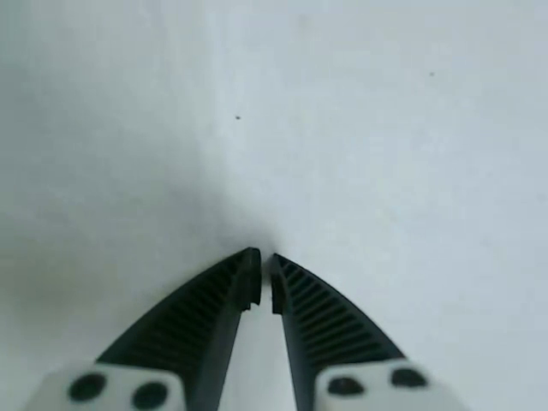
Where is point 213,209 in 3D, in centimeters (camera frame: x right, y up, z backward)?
(-1.9, -0.1, -10.8)

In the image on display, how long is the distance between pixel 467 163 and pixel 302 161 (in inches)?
1.88

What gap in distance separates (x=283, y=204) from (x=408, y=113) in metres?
0.043

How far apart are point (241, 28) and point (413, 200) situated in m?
0.066

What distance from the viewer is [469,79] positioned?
0.106m

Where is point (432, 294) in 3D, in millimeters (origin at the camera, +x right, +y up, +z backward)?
(47, -28, -122)

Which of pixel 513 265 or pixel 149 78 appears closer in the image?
pixel 149 78

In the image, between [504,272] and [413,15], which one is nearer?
[413,15]

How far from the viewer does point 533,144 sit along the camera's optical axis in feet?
0.369

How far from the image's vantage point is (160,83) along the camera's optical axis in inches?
3.87

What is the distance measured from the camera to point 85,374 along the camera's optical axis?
0.237 ft

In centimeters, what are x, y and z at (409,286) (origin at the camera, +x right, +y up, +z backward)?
(4.0, -2.5, -12.1)

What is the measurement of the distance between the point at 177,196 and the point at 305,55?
5.1 centimetres

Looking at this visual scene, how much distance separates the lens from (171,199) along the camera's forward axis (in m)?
0.106

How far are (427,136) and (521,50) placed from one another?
0.034 metres

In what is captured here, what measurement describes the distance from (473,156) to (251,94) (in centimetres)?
6.5

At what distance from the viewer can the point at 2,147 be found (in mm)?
99

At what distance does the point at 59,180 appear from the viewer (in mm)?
102

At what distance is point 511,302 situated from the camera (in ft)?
0.415

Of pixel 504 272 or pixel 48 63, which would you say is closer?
pixel 48 63

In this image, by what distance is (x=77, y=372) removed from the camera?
0.237 ft
